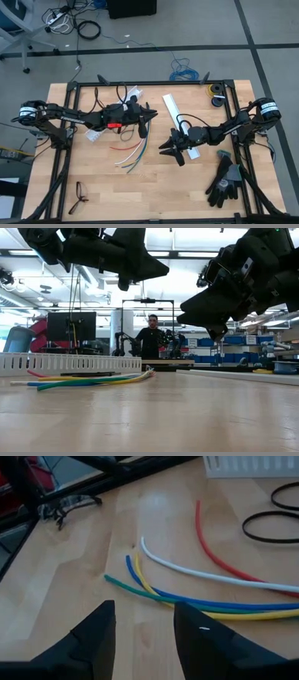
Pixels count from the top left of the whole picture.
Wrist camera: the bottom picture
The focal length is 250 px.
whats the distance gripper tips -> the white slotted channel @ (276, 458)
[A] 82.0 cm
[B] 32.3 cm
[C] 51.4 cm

B

